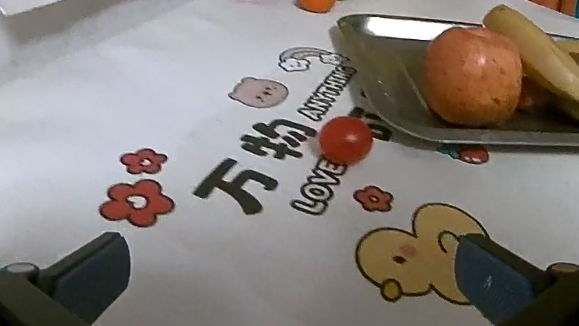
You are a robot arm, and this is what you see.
Someone sharing the camera's viewpoint is told to glance toward the steel tray at pixel <385, 48>. With 12 o'clock straight ahead, should they glance nearer 3 o'clock or 9 o'clock?
A. 9 o'clock
B. 3 o'clock
B. 3 o'clock
Where, left or right, would the steel tray at pixel <385, 48> be in a left-right mirrored copy of the picture?
A. right
B. left
B. left
